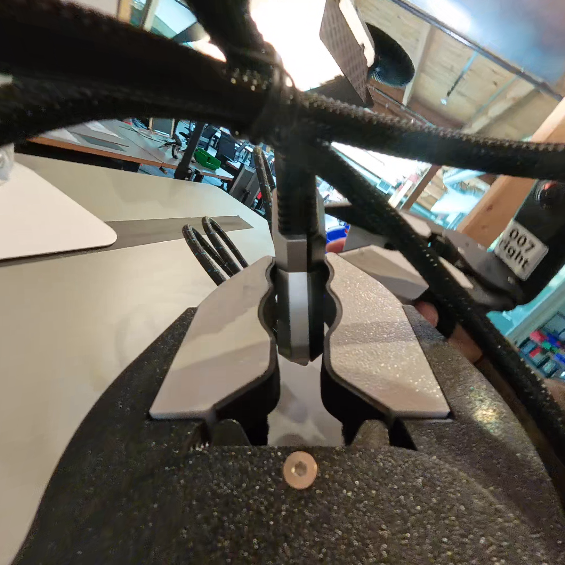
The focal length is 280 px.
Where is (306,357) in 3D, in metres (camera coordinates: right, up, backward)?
(0.011, -0.032, -0.120)

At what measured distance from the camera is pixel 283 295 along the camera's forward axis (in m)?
0.113

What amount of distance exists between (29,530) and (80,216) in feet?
0.900

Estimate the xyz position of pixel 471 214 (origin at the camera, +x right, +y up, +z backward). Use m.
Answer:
(1.157, 0.417, -1.614)

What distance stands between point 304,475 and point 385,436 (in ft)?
0.060

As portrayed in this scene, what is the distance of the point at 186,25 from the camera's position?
5.066 meters

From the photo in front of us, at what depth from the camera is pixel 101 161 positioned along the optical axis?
1789mm

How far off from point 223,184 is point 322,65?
12.007ft

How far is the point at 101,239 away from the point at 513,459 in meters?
0.336

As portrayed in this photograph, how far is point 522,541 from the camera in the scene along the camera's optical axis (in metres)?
0.040

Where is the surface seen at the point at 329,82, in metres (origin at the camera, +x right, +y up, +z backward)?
(0.099, 0.410, -0.563)

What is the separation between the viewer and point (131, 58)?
45mm

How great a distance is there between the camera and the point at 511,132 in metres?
4.087

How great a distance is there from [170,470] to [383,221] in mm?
72

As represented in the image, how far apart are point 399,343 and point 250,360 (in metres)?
0.042

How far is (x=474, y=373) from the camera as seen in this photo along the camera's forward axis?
68 mm

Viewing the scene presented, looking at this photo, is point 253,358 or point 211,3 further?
point 253,358

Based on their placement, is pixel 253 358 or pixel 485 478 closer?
pixel 485 478

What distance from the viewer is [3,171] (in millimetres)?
279

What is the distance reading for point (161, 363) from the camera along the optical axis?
0.077m
